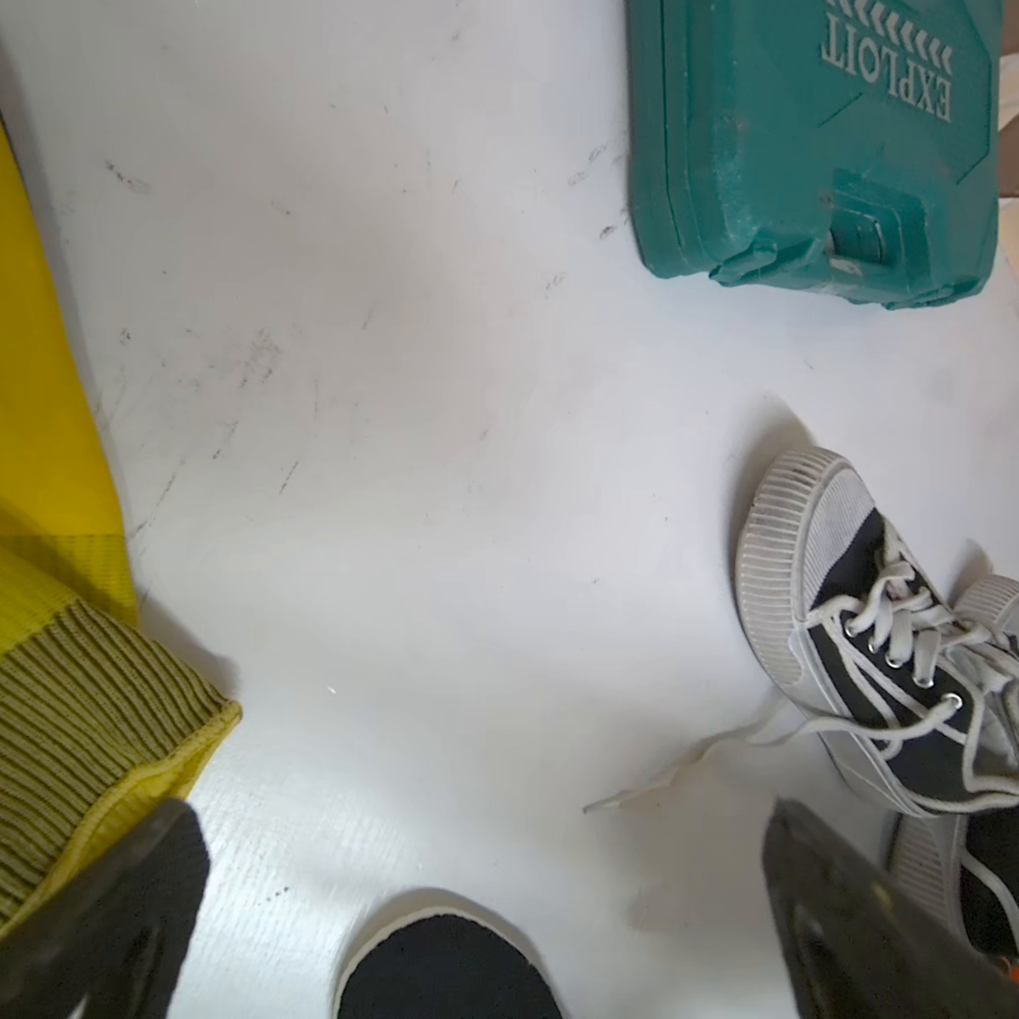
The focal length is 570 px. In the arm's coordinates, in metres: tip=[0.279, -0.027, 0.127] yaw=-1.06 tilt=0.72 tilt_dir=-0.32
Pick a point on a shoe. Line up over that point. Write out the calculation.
Shoe: at (896, 681)
Going straight down, the gripper lands at: (300, 668)
Offset right in the image ≈ 0.283 m
Offset up in the image ≈ -0.035 m
Image right, in the arm's axes = (cos(yaw), sin(yaw)) = (cos(-1.06), sin(-1.06)) = (0.489, -0.872)
Image up, in the arm's axes = (-sin(yaw), cos(yaw)) = (0.872, 0.489)
Move = offset right × image right + offset up × image up = 0.283 × (0.489, -0.872) + (-0.035) × (0.872, 0.489) = (0.108, -0.264) m
New position = tip + move = (0.279, -0.027) + (0.108, -0.264) = (0.387, -0.291) m
Length of the move = √(0.108² + (-0.264)²) = 0.285 m
Lined up before moving (within 0.02 m)? 0.285 ≥ 0.02, so no
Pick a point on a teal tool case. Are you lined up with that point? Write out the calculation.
Teal tool case: at (811, 111)
Going straight down, the gripper lands at: (300, 668)
Offset right in the image ≈ 0.191 m
Offset up in the image ≈ 0.201 m
Image right, in the arm's axes = (cos(yaw), sin(yaw)) = (cos(-1.06), sin(-1.06)) = (0.489, -0.872)
Image up, in the arm's axes = (-sin(yaw), cos(yaw)) = (0.872, 0.489)
Move = offset right × image right + offset up × image up = 0.191 × (0.489, -0.872) + 0.201 × (0.872, 0.489) = (0.269, -0.068) m
New position = tip + move = (0.279, -0.027) + (0.269, -0.068) = (0.548, -0.095) m
Length of the move = √(0.269² + (-0.068)²) = 0.277 m
Lined up (within 0.02 m)? 0.277 ≥ 0.02, so no
